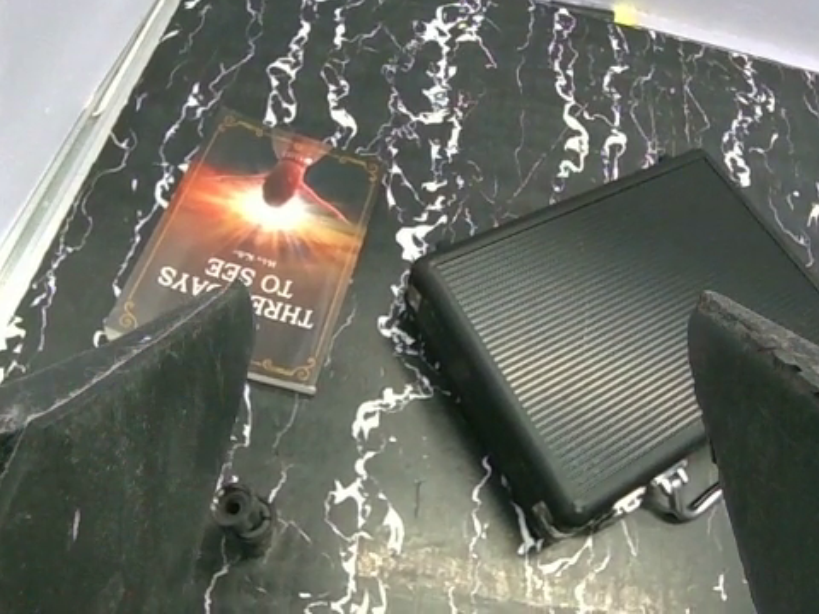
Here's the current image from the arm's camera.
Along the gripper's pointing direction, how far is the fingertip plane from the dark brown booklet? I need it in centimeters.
27.2 centimetres

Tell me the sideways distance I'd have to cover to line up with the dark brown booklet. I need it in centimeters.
16.2 centimetres left

